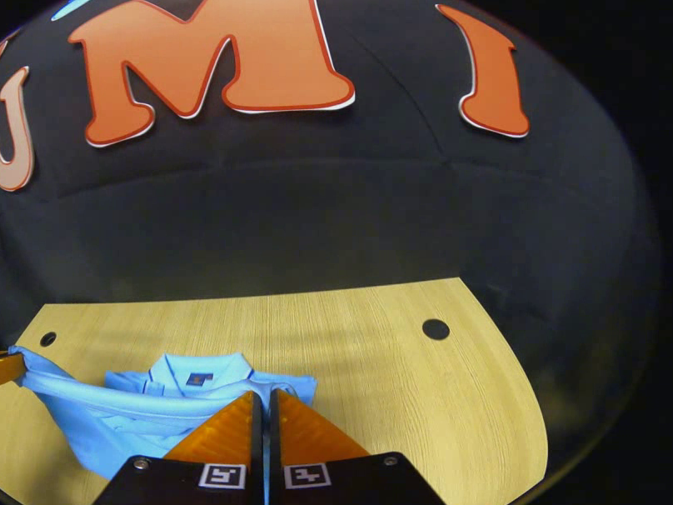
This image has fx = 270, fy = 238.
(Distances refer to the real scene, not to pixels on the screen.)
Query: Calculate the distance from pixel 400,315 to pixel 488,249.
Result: 23.9 centimetres
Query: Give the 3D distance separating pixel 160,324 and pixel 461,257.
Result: 59.2 centimetres
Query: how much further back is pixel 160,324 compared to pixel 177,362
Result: 7.0 centimetres
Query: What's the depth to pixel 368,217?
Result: 39.3 centimetres
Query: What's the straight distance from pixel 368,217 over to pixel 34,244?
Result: 66.1 centimetres
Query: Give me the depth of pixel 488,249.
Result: 47.8 centimetres
